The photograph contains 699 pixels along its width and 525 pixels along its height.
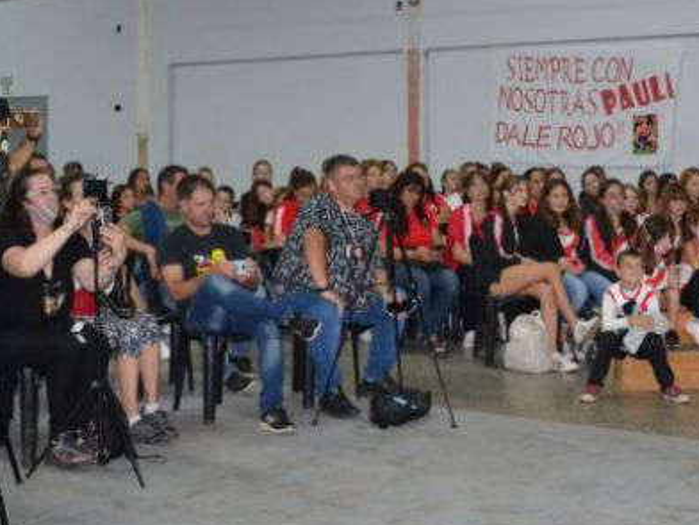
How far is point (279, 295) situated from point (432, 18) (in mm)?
6855

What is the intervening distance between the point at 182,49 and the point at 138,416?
9.80m

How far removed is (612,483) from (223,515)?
1.50 metres

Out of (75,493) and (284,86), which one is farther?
(284,86)

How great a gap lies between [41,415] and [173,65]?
932cm

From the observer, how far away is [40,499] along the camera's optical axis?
5.08 m

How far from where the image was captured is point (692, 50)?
11.1 meters

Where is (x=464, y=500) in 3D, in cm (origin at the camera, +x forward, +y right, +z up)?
(488, 43, -89)

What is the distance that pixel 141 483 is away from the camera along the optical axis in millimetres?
5210

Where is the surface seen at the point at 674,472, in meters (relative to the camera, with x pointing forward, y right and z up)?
(5.17, 1.31, -0.85)

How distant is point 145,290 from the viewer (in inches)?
326

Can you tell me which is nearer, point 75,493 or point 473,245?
point 75,493

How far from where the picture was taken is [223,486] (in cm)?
520

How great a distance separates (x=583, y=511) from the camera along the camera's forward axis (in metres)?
4.67

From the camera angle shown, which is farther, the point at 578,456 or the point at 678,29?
the point at 678,29

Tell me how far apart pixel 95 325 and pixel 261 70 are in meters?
9.31

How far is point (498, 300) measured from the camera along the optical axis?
8.16 m

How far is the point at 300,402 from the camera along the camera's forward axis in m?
6.89

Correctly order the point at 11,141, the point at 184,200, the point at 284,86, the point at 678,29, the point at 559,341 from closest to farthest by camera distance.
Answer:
the point at 184,200, the point at 559,341, the point at 678,29, the point at 284,86, the point at 11,141

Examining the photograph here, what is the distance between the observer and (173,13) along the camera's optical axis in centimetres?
1533

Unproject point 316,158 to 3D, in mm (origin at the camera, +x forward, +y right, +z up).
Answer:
(14105, -348, 1129)

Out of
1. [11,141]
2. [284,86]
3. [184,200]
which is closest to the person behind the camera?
[184,200]

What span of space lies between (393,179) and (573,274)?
2.26 meters
